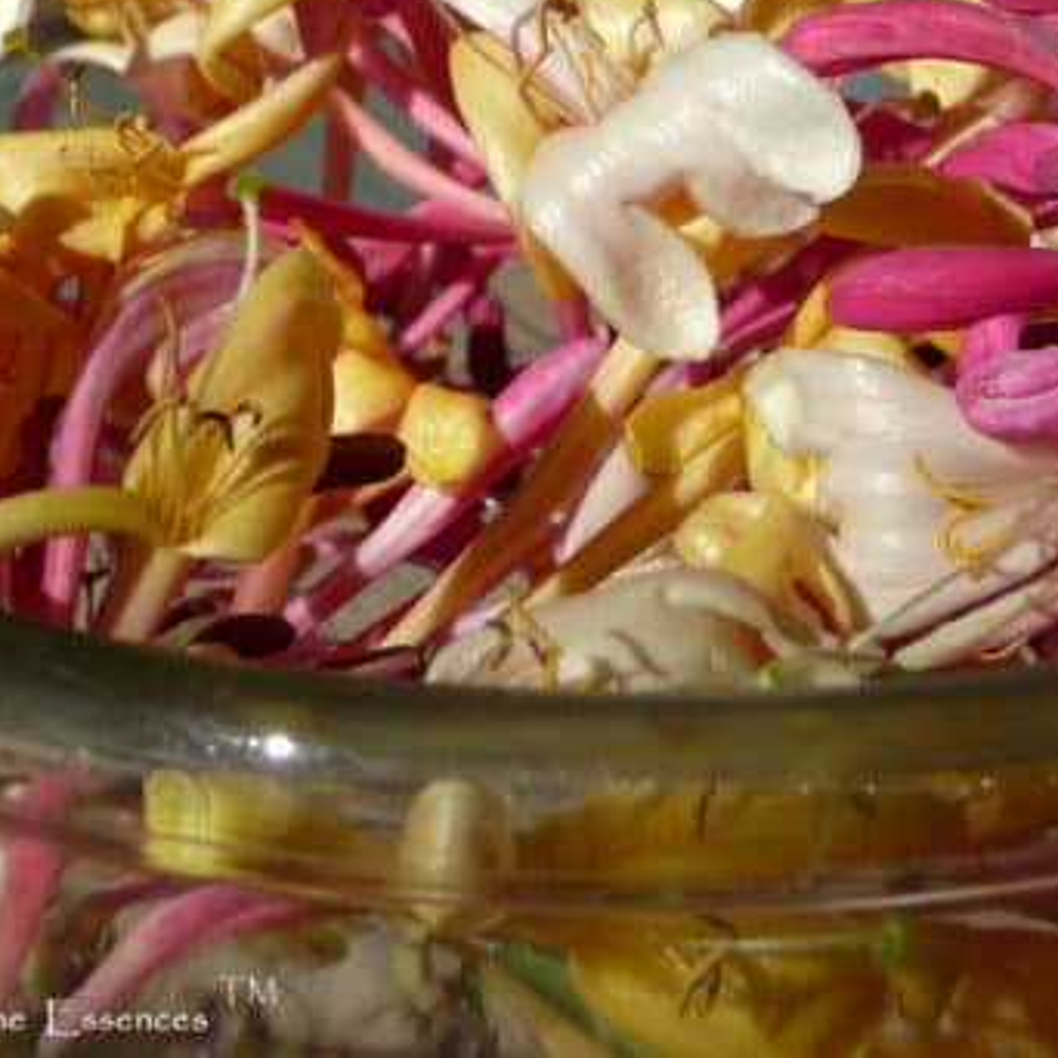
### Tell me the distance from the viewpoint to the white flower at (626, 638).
21.6 cm

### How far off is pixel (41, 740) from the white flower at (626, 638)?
3.2 cm

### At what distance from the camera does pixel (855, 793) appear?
19.5 cm

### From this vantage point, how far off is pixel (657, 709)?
19.6 cm

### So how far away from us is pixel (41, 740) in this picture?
20.1 cm

